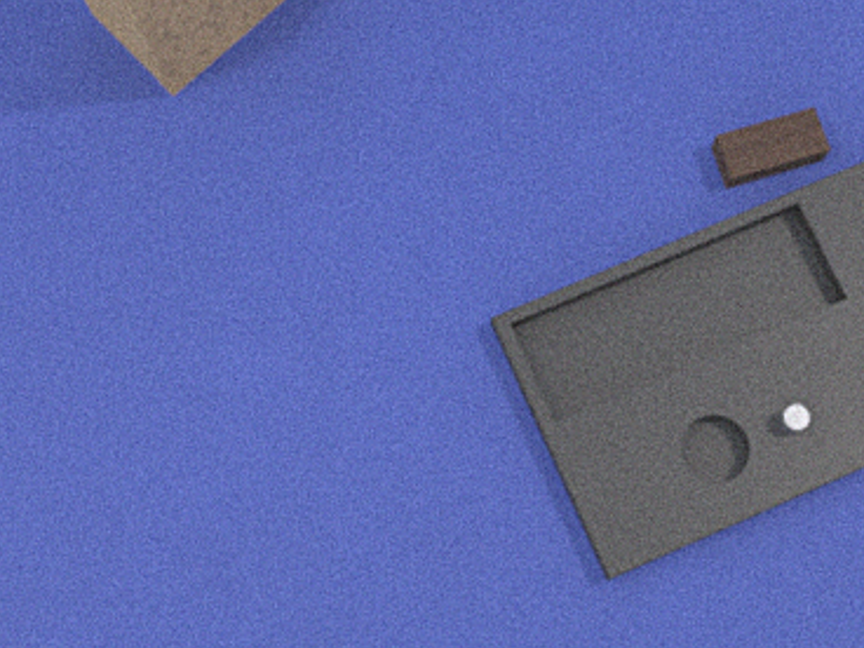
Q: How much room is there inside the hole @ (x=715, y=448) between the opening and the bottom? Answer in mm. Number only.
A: 9
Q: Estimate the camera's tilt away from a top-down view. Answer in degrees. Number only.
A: 15
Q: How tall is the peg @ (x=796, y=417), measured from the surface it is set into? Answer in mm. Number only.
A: 9
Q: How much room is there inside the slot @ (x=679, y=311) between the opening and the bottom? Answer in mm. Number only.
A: 10
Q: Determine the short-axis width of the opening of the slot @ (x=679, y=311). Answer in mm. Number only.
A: 44
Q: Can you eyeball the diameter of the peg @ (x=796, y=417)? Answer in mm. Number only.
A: 10
